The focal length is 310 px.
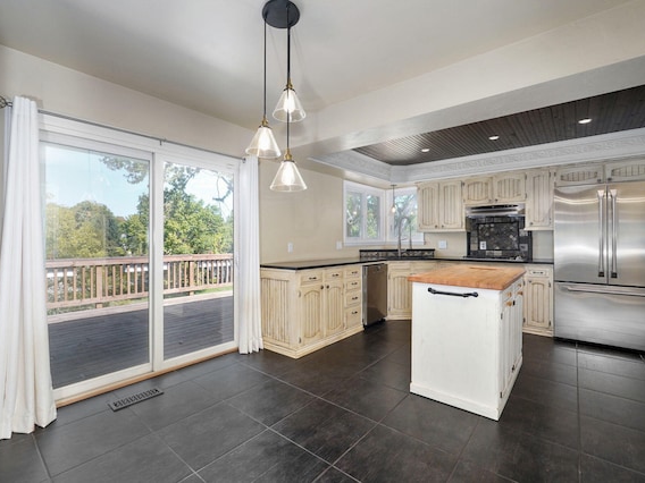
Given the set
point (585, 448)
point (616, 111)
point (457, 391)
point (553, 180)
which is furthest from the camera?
point (553, 180)

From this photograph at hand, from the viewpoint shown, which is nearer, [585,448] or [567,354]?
[585,448]

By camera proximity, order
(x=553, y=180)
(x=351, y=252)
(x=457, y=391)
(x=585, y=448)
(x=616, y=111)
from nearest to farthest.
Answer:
1. (x=585, y=448)
2. (x=457, y=391)
3. (x=616, y=111)
4. (x=553, y=180)
5. (x=351, y=252)

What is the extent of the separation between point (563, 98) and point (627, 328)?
2860mm

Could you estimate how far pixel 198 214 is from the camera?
323 cm

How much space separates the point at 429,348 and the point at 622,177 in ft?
10.9

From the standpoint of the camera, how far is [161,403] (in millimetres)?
2363

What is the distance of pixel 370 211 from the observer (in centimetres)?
585

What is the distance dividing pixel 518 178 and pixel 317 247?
117 inches

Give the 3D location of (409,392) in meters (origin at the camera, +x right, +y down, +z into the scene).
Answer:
(0.70, 1.22, 2.55)

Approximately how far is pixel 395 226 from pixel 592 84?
397 centimetres

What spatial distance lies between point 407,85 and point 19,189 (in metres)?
2.94

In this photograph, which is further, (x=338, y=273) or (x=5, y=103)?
(x=338, y=273)

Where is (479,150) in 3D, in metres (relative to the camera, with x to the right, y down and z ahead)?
(2.25, -1.31, 4.56)

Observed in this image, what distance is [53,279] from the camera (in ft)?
7.69

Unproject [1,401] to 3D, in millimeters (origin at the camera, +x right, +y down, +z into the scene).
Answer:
(-2029, 1015, 1915)

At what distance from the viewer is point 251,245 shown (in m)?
3.46

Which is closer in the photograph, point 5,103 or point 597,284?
point 5,103

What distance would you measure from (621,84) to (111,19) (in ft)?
10.6

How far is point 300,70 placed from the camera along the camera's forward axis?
2.44 meters

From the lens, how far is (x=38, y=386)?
6.78 feet

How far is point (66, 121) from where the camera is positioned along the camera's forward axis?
2318 mm

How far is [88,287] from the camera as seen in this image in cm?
250
